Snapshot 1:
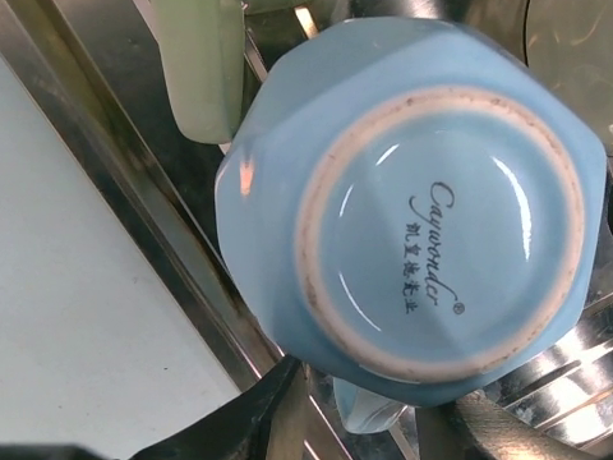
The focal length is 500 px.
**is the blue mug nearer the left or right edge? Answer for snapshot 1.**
right

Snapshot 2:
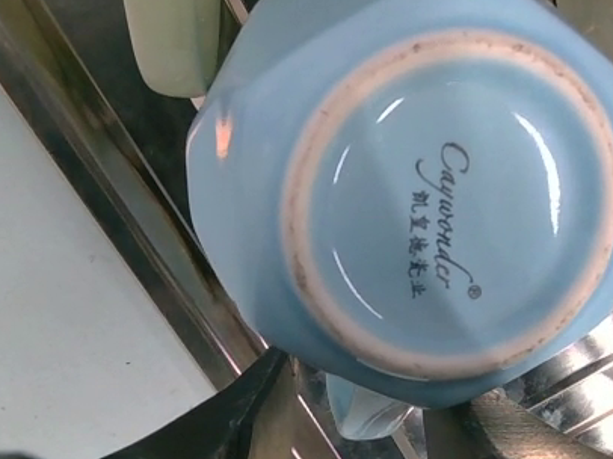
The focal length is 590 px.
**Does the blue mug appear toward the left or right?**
right

